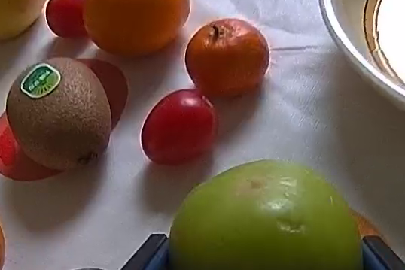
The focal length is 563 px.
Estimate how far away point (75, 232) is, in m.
0.234
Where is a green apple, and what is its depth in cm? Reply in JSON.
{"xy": [265, 253], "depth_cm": 11.4}
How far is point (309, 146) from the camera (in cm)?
24.1
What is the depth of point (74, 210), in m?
0.242
